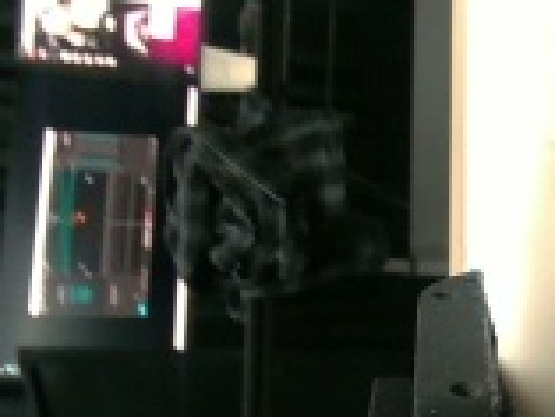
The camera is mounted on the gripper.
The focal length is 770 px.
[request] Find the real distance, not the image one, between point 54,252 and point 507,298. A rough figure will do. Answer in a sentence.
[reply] The vector from point 54,252 to point 507,298 has a length of 1.7m.
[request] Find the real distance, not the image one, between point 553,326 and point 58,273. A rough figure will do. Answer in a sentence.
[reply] The vector from point 553,326 to point 58,273 has a length of 1.7m.
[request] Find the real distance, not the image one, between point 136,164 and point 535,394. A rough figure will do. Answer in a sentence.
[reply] The vector from point 136,164 to point 535,394 has a length of 1.7m.
